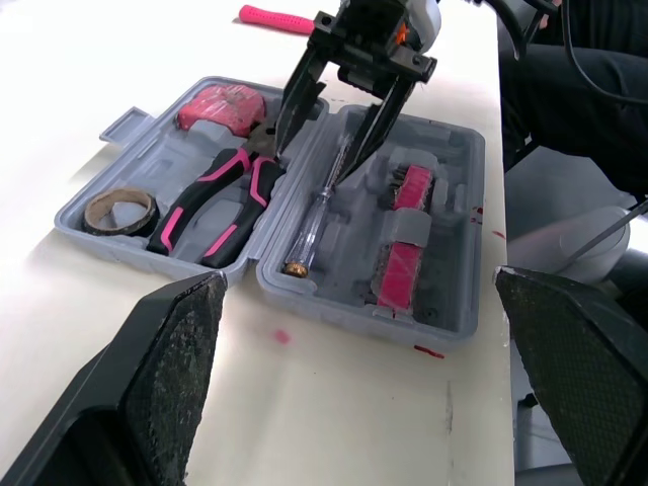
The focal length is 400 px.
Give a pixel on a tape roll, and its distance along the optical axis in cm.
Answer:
[119, 212], 23.7 cm

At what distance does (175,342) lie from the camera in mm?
70

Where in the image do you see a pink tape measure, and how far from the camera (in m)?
[224,106], 0.312 m

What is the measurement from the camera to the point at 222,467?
166 mm

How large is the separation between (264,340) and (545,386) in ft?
0.474

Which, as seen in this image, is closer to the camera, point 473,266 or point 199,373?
point 199,373

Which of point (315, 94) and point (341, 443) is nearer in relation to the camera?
point (341, 443)

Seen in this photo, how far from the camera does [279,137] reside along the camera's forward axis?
264 mm

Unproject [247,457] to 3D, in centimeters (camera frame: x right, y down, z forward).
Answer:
(-3.3, 9.0, 16.9)

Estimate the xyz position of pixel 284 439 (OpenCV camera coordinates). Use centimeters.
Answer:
(-1.8, 8.5, 17.4)

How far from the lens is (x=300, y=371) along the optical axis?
0.636ft

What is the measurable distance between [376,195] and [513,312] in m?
0.187

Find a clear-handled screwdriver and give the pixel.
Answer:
(319, 217)

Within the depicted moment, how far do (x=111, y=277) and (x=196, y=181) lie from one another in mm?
77

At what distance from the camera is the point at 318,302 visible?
7.91 inches

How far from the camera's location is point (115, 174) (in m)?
0.256

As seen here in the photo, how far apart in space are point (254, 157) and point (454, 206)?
0.459ft

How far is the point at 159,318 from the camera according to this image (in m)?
0.068

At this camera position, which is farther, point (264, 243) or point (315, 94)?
point (315, 94)

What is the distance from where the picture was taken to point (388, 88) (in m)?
0.234
